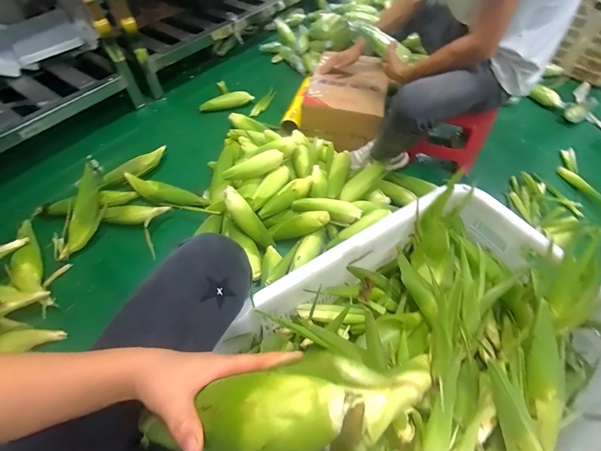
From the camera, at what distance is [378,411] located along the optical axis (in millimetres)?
227

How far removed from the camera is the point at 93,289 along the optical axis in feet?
2.990

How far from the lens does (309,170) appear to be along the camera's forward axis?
1080mm

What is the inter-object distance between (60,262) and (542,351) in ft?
4.130

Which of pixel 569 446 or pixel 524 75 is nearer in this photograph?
pixel 569 446

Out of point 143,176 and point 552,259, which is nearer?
point 552,259

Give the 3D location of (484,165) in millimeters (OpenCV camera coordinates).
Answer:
(723, -234, 1169)

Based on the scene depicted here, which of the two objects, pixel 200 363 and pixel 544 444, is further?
pixel 544 444

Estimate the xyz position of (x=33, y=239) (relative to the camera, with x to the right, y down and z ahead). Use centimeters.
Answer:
(-87.2, 4.7, 96.9)

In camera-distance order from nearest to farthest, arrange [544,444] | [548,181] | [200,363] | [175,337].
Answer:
[200,363], [175,337], [544,444], [548,181]

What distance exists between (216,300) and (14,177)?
4.402 feet

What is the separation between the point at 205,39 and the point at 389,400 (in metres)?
1.779

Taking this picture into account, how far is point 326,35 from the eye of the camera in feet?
5.404

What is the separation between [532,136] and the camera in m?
1.332

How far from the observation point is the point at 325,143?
3.896 ft

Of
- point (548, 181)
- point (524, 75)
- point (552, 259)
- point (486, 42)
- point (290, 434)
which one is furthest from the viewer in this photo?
point (548, 181)

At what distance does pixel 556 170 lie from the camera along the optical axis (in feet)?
3.902

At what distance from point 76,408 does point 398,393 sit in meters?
0.310

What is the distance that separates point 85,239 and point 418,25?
149.6 cm

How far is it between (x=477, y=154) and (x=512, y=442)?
38.70 inches

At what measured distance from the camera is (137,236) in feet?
3.251

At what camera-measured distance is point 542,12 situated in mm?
733

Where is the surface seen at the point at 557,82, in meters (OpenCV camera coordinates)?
(1.366, -0.759, 1.581)
